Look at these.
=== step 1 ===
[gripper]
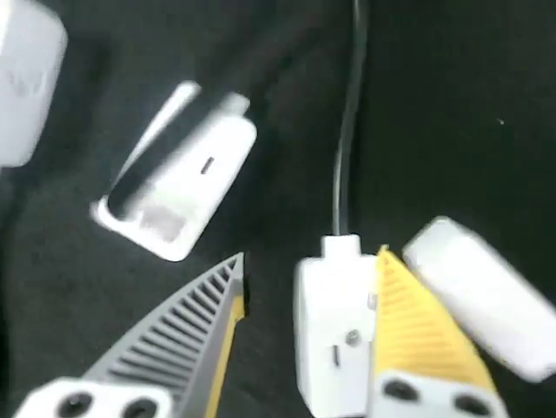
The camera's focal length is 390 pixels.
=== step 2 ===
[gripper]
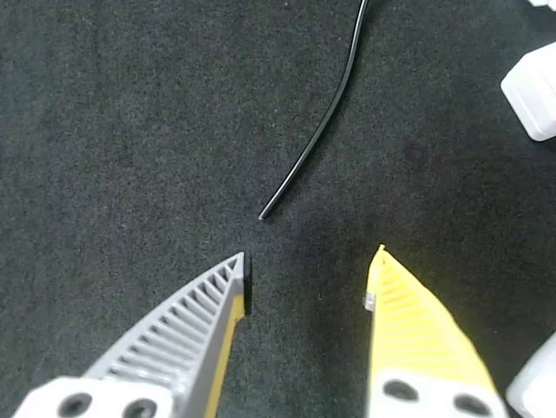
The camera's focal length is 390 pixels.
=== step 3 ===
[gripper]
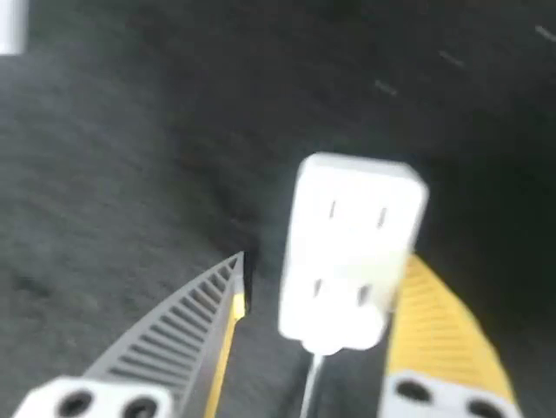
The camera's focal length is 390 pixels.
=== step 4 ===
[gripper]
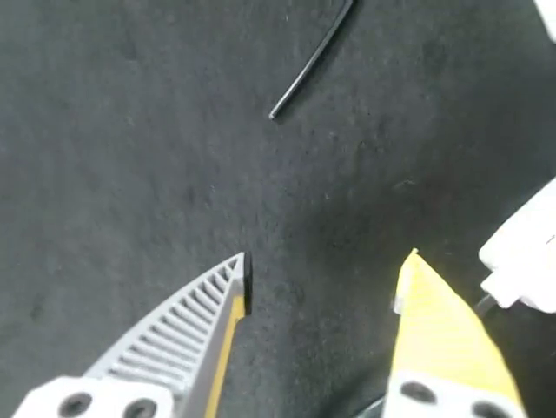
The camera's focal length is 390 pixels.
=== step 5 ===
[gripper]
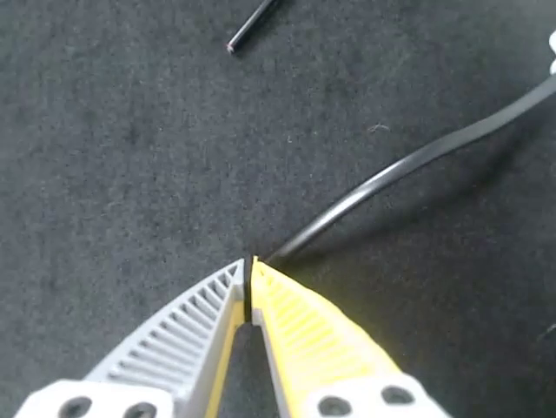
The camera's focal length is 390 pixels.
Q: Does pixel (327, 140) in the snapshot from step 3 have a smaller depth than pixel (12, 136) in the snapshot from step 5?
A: Yes.
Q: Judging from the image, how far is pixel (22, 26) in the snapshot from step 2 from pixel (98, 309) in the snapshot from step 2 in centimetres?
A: 14.7cm.
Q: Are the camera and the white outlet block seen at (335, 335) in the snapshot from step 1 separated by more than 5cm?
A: Yes.
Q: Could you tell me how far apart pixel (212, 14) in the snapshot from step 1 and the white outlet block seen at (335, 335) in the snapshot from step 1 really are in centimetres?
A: 10.3cm.
